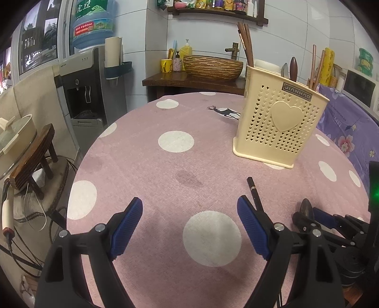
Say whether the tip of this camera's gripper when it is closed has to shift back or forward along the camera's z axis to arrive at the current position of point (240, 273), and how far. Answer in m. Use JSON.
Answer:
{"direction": "back", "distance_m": 0.018}

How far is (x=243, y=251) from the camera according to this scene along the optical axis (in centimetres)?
13.3

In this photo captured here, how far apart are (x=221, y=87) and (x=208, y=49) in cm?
53.6

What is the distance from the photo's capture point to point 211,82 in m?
0.721

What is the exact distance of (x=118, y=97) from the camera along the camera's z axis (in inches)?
31.17

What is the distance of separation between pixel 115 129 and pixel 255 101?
29.9 centimetres

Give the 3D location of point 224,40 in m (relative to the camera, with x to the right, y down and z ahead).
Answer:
(0.270, -0.936, 0.835)

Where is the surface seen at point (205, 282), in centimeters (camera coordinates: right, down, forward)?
(1.6, 12.5, 10.8)

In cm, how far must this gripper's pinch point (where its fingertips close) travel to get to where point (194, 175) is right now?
8.7

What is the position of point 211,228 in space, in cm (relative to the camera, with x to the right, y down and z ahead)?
(2.5, 8.2, 15.7)

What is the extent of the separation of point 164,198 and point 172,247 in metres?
0.068

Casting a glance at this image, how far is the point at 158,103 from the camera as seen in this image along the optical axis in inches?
16.88

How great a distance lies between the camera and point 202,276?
4.45 inches

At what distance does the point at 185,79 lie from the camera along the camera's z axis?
0.744 metres

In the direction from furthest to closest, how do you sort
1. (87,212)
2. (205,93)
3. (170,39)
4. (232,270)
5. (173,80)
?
(170,39) → (173,80) → (205,93) → (87,212) → (232,270)

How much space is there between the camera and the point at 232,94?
548mm

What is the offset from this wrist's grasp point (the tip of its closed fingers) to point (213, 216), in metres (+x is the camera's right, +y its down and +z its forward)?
(0.029, 0.037, 0.038)

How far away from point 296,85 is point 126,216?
24.5 cm

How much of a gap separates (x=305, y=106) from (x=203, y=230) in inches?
8.96

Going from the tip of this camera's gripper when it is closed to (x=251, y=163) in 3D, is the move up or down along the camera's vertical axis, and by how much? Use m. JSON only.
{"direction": "up", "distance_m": 0.027}

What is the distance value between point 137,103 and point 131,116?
25.59 inches

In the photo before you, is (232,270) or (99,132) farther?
(99,132)

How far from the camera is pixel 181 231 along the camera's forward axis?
153mm

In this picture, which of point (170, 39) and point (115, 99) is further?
point (170, 39)

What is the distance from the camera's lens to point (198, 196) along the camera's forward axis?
190 millimetres

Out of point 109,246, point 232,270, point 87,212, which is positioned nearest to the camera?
point 109,246

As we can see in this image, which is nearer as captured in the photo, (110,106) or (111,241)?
(111,241)
